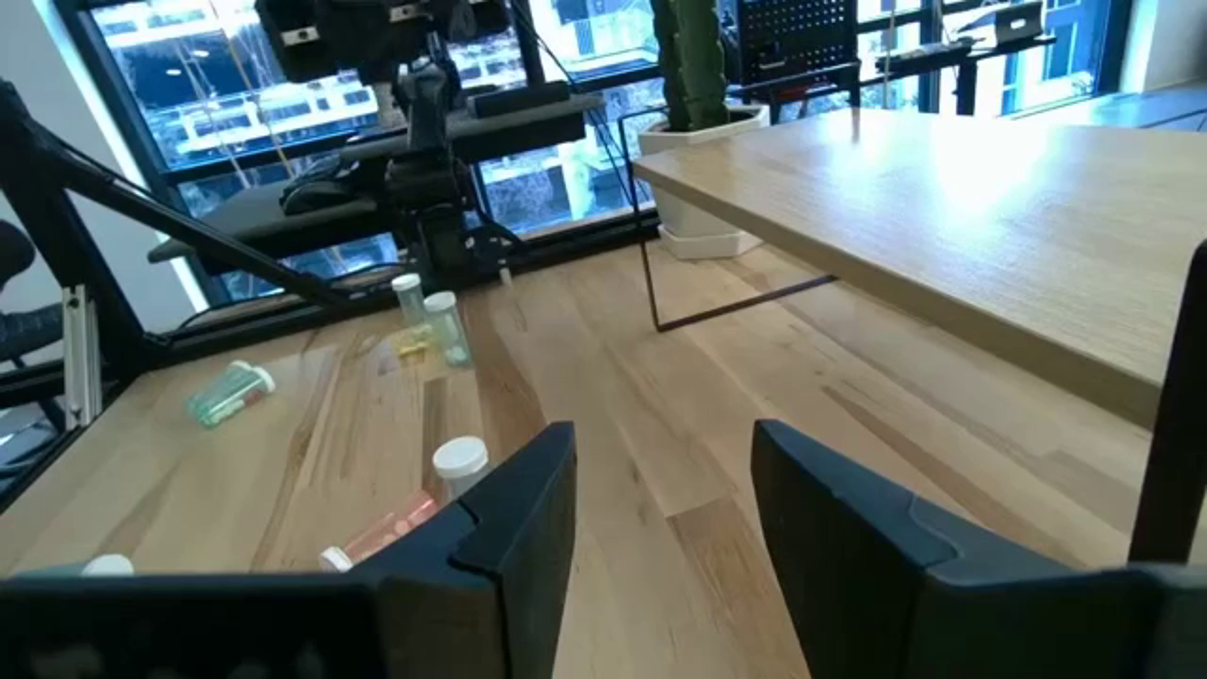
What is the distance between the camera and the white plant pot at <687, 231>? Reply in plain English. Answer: I'd estimate 66.3 cm.
